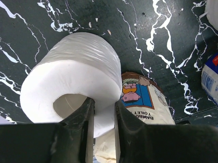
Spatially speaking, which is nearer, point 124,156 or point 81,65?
point 124,156

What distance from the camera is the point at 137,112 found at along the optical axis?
15.1 cm

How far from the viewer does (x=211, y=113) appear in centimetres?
27.7

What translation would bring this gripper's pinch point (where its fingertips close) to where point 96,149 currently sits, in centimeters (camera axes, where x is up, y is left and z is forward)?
(-6.2, 1.1, 1.1)

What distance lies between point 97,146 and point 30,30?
18.5 cm

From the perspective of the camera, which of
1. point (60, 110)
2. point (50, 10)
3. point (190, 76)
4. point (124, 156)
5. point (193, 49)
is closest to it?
point (124, 156)

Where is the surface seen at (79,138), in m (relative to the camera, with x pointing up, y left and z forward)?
(-0.027, 0.013, 0.064)

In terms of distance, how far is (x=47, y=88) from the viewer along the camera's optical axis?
122 millimetres

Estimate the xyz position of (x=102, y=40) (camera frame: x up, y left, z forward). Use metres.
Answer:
(0.058, 0.006, 0.185)

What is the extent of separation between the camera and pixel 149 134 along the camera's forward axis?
39 millimetres

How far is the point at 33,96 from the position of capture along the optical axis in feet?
0.42

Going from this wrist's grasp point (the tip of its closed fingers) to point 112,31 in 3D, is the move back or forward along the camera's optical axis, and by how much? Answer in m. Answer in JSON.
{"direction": "forward", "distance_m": 0.040}

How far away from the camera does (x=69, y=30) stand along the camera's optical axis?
19.1cm

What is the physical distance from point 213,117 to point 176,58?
0.591 feet

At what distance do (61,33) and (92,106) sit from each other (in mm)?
134

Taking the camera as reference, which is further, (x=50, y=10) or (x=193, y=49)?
(x=193, y=49)

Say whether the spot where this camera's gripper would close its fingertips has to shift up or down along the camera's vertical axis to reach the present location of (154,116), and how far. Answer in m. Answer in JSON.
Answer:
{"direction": "down", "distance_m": 0.020}

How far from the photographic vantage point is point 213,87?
0.630 feet

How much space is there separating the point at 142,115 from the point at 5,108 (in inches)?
11.72

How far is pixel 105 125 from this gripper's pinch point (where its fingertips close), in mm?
31

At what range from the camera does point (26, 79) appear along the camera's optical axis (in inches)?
4.70

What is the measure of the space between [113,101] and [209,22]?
170 mm

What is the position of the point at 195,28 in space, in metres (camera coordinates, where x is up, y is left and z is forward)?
(0.075, -0.124, 0.182)

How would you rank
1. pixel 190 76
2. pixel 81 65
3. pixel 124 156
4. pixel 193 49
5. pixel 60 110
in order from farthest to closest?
1. pixel 190 76
2. pixel 193 49
3. pixel 60 110
4. pixel 81 65
5. pixel 124 156

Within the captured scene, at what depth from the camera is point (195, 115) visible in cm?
28.0

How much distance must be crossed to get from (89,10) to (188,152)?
0.19 metres
